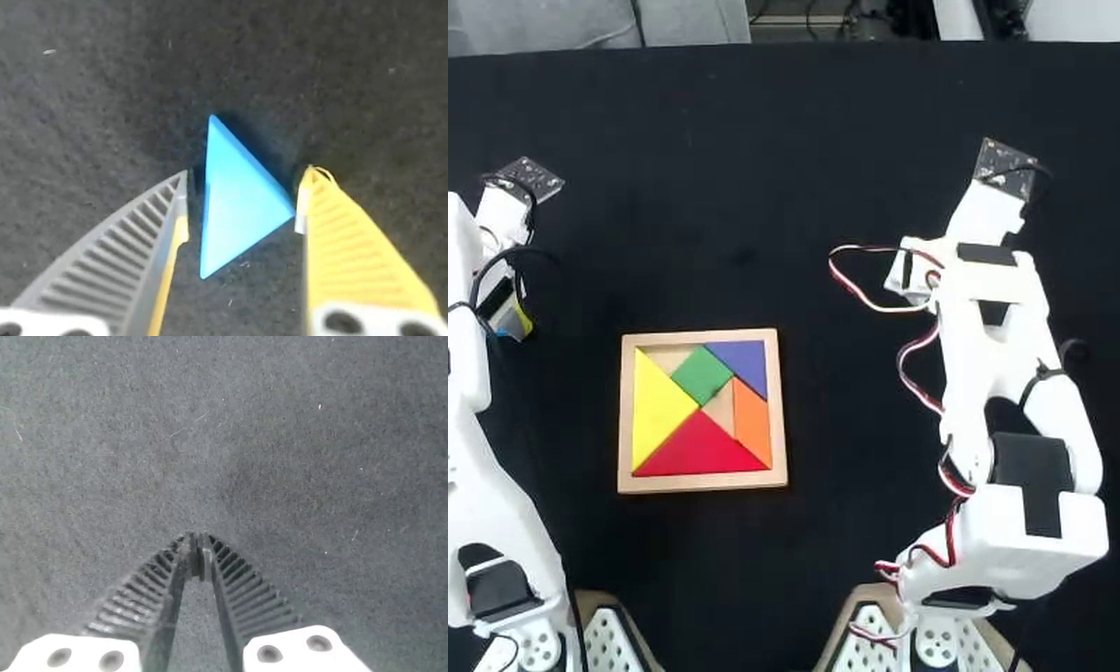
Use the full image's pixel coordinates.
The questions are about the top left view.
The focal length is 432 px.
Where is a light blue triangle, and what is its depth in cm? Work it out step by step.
Position in the image: (238, 199)
Endpoints: (204, 196), (291, 201)
Apparent size = √((291 − 204)² + (201 − 196)²) = 87 px
Physical size ≈ 2.2 cm
Depth = focal length × physical size ÷ apparent size = 432 × 2.2 ÷ 87 = 10.9 cm
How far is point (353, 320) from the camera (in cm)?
7.5
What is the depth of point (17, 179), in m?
0.119
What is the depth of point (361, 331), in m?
0.073
